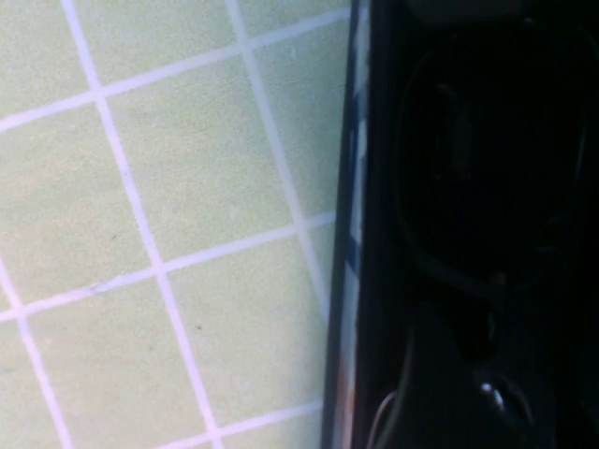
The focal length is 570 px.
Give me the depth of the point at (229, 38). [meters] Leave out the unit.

0.146

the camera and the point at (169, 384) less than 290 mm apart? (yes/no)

yes

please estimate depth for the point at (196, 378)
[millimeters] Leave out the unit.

155

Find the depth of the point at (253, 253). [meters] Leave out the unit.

0.151

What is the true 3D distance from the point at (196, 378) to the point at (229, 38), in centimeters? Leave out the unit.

9.1

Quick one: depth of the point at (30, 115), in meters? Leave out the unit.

0.149

